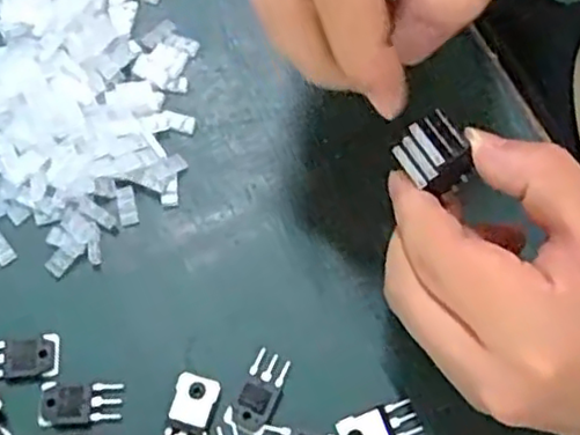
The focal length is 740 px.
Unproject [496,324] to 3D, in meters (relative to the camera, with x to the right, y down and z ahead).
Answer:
(0.062, 0.032, 0.221)

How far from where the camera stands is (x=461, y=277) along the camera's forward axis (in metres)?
0.232

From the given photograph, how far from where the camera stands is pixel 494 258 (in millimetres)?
231

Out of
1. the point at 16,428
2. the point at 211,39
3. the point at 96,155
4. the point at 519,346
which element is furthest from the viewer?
the point at 211,39

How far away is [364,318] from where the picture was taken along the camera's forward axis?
0.295 metres

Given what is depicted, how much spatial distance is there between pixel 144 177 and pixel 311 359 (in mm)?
103

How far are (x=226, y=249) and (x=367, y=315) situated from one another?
2.48 inches

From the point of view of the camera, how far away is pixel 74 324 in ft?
0.972

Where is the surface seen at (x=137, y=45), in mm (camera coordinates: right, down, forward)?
(-70, -79, 337)

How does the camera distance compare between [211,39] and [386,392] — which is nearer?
[386,392]

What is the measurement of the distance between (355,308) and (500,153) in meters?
0.087

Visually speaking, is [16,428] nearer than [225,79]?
Yes

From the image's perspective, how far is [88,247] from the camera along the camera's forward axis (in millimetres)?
304

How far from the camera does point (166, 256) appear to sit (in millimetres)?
307

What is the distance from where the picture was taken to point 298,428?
0.281 m

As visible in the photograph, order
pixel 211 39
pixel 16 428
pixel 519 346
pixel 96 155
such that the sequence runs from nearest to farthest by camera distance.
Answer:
pixel 519 346
pixel 16 428
pixel 96 155
pixel 211 39

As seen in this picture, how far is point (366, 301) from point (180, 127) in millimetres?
112

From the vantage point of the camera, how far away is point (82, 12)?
1.093 ft

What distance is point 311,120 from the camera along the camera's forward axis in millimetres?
327

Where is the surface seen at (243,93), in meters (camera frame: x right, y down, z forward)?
(-0.021, -0.057, 0.334)

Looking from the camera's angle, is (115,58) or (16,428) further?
(115,58)

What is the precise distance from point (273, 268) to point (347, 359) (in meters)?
0.046

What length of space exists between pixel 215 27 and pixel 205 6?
14 millimetres
